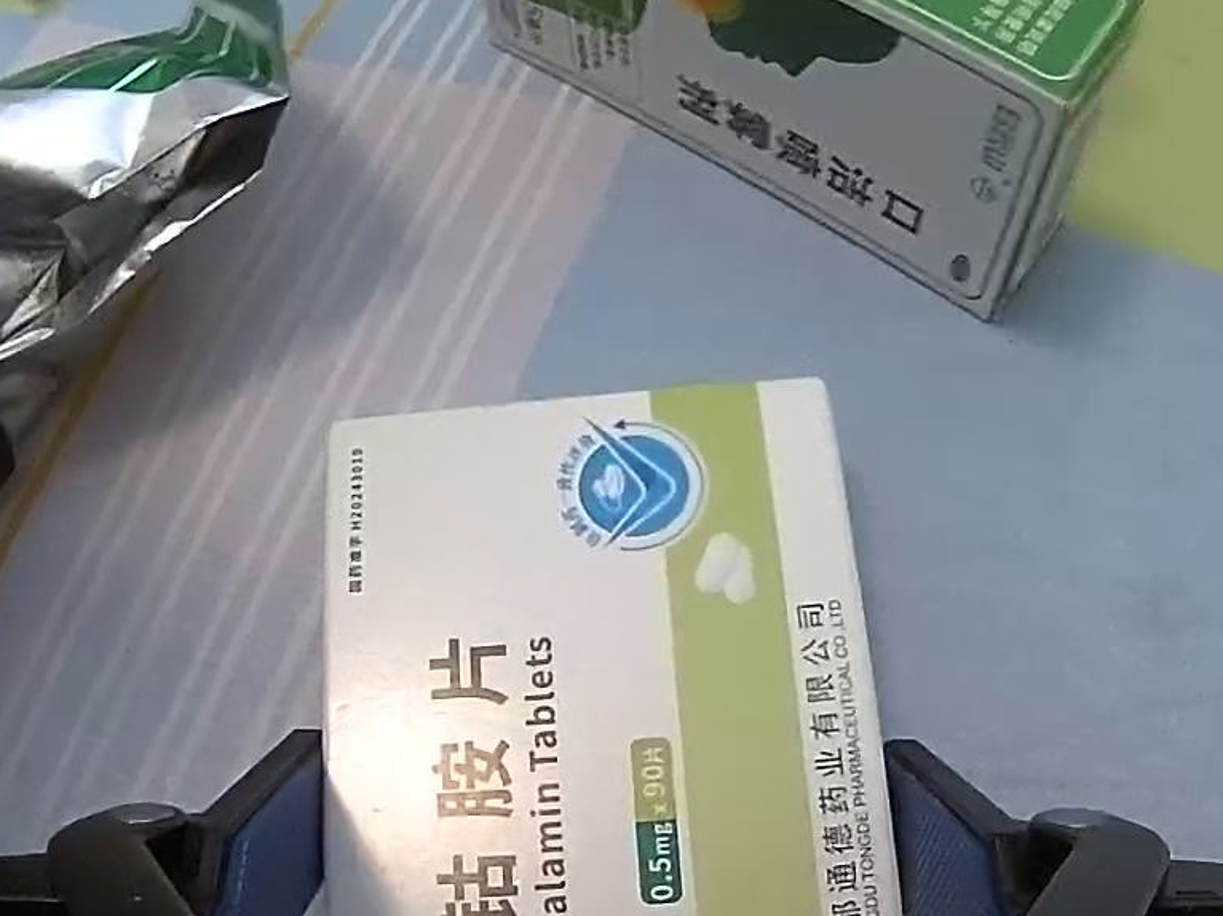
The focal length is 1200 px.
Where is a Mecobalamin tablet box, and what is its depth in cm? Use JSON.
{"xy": [610, 712], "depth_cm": 13.2}
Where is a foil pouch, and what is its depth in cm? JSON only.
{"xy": [3, 217], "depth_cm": 16.9}
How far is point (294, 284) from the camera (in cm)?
21.0
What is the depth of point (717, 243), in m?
0.208
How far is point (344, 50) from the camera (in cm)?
23.5
